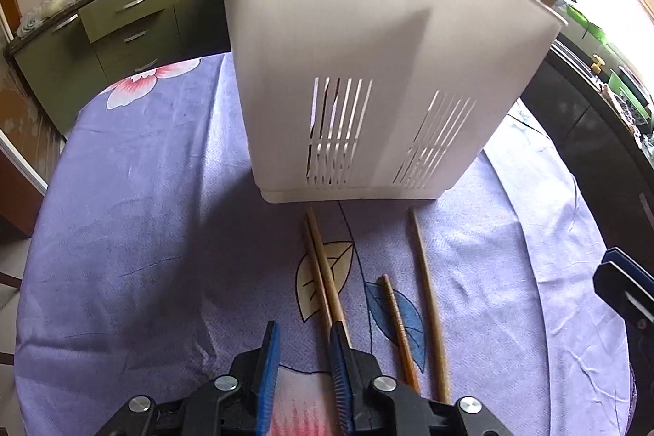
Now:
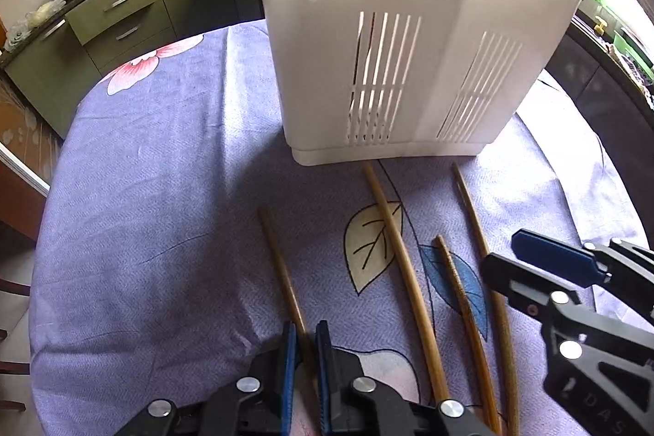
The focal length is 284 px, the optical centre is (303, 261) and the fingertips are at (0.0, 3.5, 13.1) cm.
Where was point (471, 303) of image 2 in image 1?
[410, 337]
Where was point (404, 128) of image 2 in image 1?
[360, 176]
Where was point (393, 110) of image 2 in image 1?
[348, 160]
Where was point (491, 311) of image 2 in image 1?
[429, 345]
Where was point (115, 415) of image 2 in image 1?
[88, 405]
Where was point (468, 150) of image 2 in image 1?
[427, 194]
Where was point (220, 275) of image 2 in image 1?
[187, 294]
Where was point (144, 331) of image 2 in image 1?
[120, 334]
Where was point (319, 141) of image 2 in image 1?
[281, 184]
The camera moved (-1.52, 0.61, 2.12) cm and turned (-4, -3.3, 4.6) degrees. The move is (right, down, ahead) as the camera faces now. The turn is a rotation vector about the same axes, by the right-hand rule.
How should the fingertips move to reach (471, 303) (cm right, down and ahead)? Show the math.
Match in image 1: (410, 337)
Lens distortion: too large to triangulate
Depth ≈ 13.1 cm
Right of the camera ≈ 8.9 cm
Down from the camera ≈ 2.2 cm
Offset = (right, down, depth) - fingertips = (8.9, 2.2, 13.1) - (0.0, 3.5, 13.1) = (8.9, -1.3, 0.0) cm
Between the fingers? no
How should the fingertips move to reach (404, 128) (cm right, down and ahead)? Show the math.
Match in image 1: (360, 176)
Lens distortion: too large to triangulate
Depth ≈ 13.0 cm
Right of the camera ≈ 5.3 cm
Down from the camera ≈ -6.9 cm
Offset = (right, down, depth) - fingertips = (5.3, -6.9, 13.0) - (0.0, 3.5, 13.1) = (5.3, -10.4, -0.1) cm
Between the fingers? no
